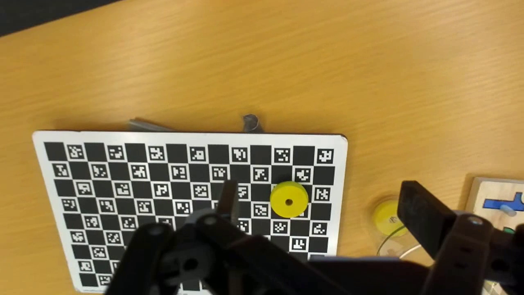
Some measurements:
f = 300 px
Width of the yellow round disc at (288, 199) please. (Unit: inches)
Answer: 1.4
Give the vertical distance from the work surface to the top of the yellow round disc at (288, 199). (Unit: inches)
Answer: 1.1
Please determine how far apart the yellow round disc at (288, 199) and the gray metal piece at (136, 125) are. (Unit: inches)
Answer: 6.5
